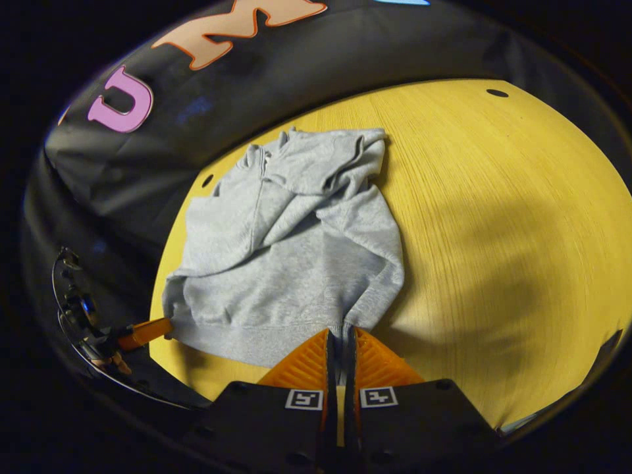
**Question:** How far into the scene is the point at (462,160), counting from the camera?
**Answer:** about 21.5 centimeters

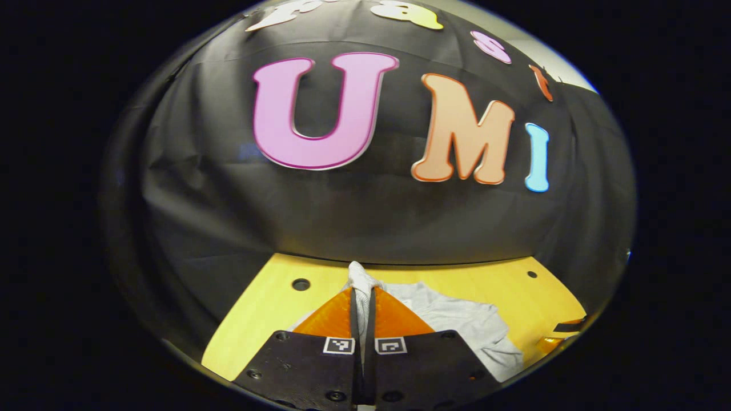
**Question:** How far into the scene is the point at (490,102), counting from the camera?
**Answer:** about 31.5 centimeters

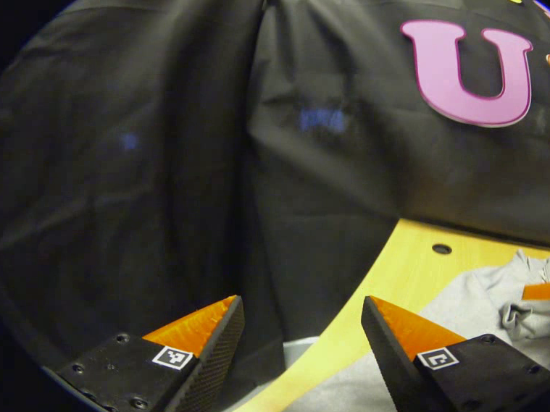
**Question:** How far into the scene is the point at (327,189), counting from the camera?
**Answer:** about 59.3 centimeters

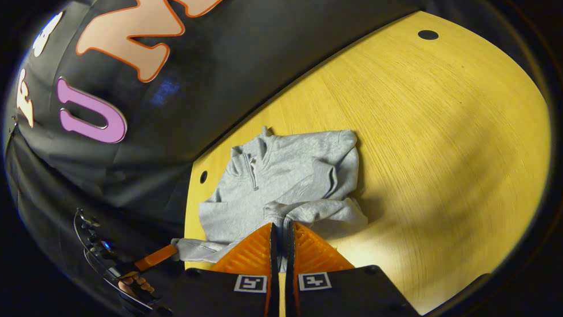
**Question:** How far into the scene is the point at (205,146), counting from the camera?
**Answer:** about 69.0 centimeters

